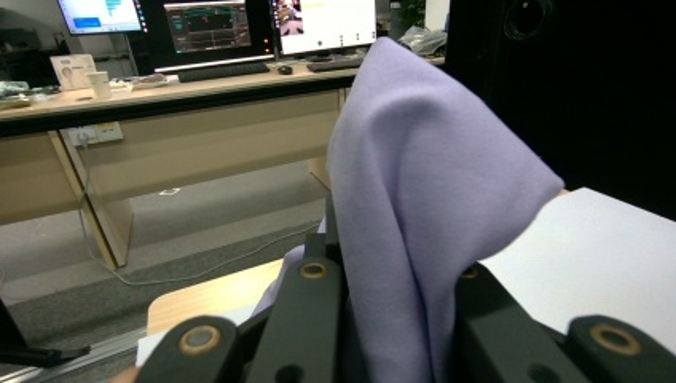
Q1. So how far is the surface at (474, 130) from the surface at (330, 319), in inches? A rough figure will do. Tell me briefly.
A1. That's roughly 2 inches.

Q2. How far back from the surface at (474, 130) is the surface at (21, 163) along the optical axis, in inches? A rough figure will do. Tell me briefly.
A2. Around 48 inches deeper.

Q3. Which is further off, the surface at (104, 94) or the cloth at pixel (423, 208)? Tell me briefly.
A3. It's the surface at (104, 94).

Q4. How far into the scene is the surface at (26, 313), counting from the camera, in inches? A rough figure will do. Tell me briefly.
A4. Close to 54 inches.

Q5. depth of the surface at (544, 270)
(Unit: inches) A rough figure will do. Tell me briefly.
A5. Somewhere near 19 inches.

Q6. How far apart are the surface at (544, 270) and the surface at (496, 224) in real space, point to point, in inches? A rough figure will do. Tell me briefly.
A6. Just about 20 inches.

